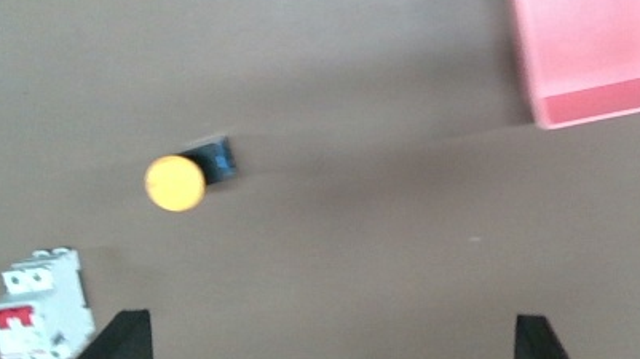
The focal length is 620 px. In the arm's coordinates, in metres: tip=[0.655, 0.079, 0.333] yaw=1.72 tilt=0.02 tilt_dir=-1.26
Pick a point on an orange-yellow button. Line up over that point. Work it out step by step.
Orange-yellow button: pixel (176, 184)
Where the gripper would land: (369, 131)
Error right in the picture ≈ -0.131 m
Error up in the picture ≈ -0.023 m
Picture right, in the arm's axes = (cos(yaw), sin(yaw)) = (cos(1.72), sin(1.72)) = (-0.149, 0.989)
Picture up, in the arm's axes = (-sin(yaw), cos(yaw)) = (-0.989, -0.149)
Move = error right * picture right + error up * picture up = -0.131 * (-0.149, 0.989) + (-0.023) * (-0.989, -0.149) = (0.042, -0.126) m
New position = tip + move = (0.655, 0.079) + (0.042, -0.126) = (0.697, -0.047) m
Length of the move = sqrt(0.042^2 + (-0.126)^2) = 0.133 m
Lined up to begin with (within 0.02 m)? 0.133 >= 0.02, so no
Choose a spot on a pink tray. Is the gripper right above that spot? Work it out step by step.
Pink tray: pixel (634, 31)
Where the gripper would land: (369, 131)
Error right in the picture ≈ 0.208 m
Error up in the picture ≈ 0.078 m
Picture right, in the arm's axes = (cos(yaw), sin(yaw)) = (cos(1.72), sin(1.72)) = (-0.149, 0.989)
Picture up, in the arm's axes = (-sin(yaw), cos(yaw)) = (-0.989, -0.149)
Move = error right * picture right + error up * picture up = 0.208 * (-0.149, 0.989) + 0.078 * (-0.989, -0.149) = (-0.108, 0.194) m
New position = tip + move = (0.655, 0.079) + (-0.108, 0.194) = (0.547, 0.273) m
Length of the move = sqrt((-0.108)^2 + 0.194^2) = 0.222 m
Lined up (within 0.02 m)? 0.222 >= 0.02, so no
